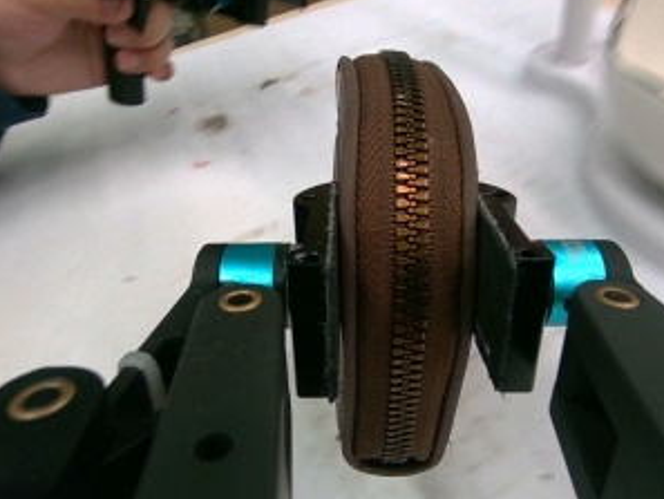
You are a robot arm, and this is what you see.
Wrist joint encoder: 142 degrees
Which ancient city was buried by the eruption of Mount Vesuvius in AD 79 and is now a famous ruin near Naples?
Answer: That city was Pompeii.
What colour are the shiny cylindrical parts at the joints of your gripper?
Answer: They are bright turquoise blue.
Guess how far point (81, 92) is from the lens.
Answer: Looks like 0.466 meters.
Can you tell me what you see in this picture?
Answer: My black gripper is holding a rounded brown case with a metal zip above a marked white surface, and a person's hand gripping a black handle is visible at the top left.
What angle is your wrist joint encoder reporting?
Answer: My wrist joint encoder reads 142 degrees.
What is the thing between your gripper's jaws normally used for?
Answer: Storing and carrying small items
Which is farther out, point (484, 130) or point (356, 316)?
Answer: Point (484, 130) is further.
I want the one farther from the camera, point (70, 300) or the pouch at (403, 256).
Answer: Point (70, 300) is deeper.
